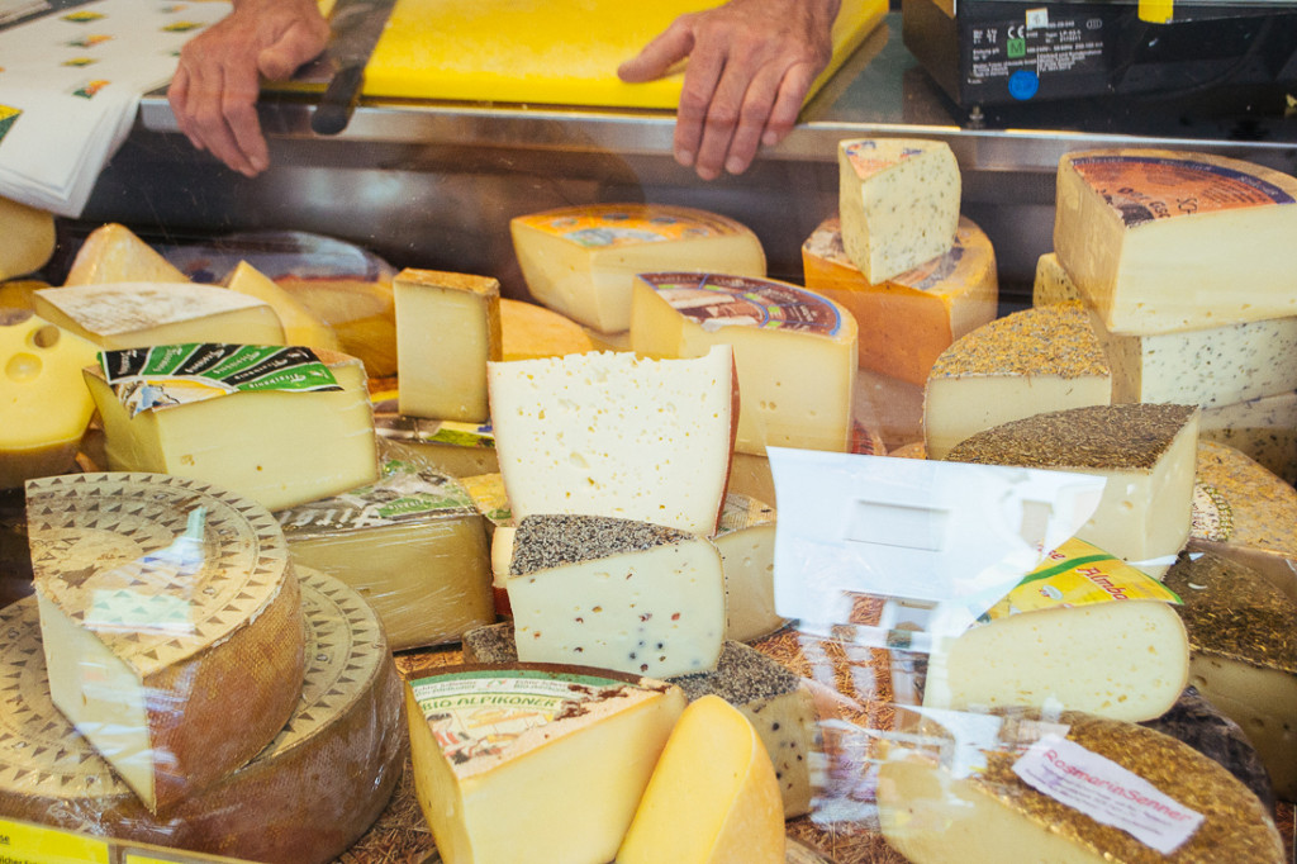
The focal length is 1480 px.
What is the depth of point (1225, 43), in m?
0.895
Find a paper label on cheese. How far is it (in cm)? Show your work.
Pixel: (210, 371)
Edge pixels: (104, 374), (327, 369)
Size in the image = sqrt((327 - 104)**2 + (374 - 369)**2) = 223 px
Real size ~ 16.0 cm
Distance from the camera = focal length * real size / size in the image = 1480 * 16.0 / 223 = 106.2 cm
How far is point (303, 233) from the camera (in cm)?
107.3
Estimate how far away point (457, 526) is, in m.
1.123
